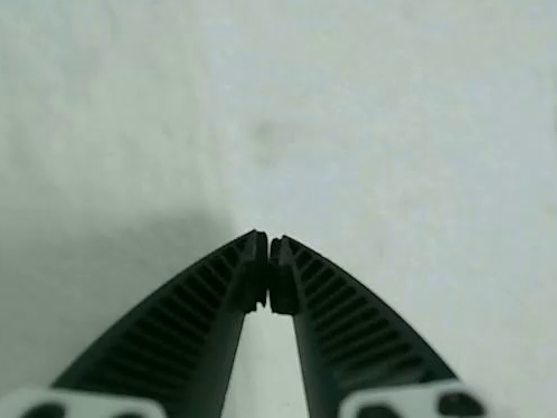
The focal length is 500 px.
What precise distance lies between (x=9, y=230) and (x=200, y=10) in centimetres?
7.6

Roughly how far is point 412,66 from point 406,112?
0.015m

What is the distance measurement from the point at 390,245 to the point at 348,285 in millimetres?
53

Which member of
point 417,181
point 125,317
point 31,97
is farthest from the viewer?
point 417,181

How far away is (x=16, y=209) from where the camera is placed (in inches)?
5.05

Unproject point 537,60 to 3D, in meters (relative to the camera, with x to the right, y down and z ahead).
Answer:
(0.091, -0.052, 0.173)

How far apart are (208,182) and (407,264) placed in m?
0.068

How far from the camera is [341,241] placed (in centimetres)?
15.3

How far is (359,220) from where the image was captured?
15.5 centimetres

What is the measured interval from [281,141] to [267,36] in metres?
0.031

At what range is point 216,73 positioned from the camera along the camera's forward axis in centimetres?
14.0

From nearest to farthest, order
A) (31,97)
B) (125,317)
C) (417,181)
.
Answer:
(125,317) → (31,97) → (417,181)

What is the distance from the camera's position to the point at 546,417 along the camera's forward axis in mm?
178

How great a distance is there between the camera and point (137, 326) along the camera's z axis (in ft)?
0.323

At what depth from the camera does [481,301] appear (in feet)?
0.554

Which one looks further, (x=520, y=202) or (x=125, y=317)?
(x=520, y=202)

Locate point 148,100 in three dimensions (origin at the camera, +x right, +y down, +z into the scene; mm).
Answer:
(-35, -29, 135)

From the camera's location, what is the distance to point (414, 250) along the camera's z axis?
0.161 m

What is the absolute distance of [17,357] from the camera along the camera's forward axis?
0.128 m

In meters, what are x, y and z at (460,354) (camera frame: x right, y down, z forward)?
(0.060, 0.048, 0.167)

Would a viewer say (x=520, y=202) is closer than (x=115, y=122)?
No

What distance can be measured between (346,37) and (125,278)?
9.5 centimetres

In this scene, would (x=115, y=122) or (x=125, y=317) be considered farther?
(x=115, y=122)
